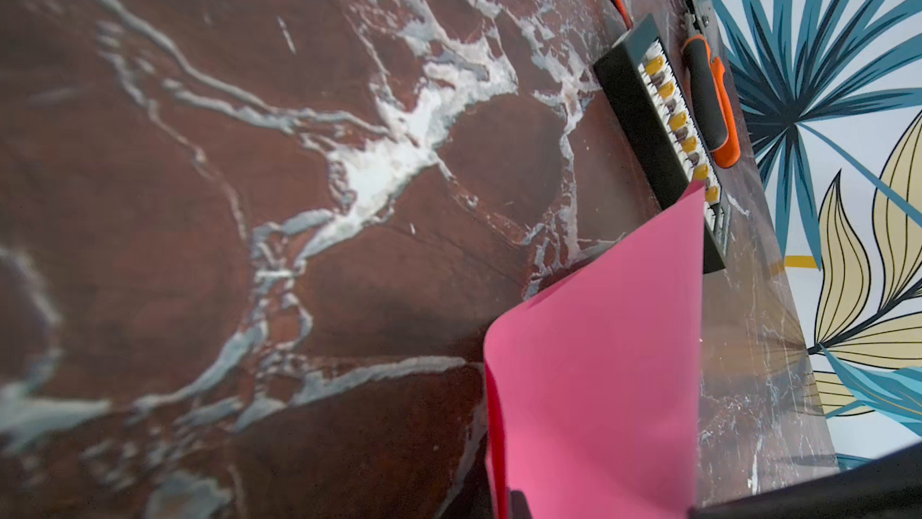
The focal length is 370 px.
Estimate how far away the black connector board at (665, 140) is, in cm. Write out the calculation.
True span ≈ 14.3 cm
Edges: (620, 37), (722, 269)
Span in pixels = √((722 − 620)² + (269 − 37)²) = 253 px
Distance = focal length × true span / span in pixels = 370 × 14.3 / 253 = 20.9 cm
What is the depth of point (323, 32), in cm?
9.4
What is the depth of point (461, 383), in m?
0.103
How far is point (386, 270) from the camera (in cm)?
9.3
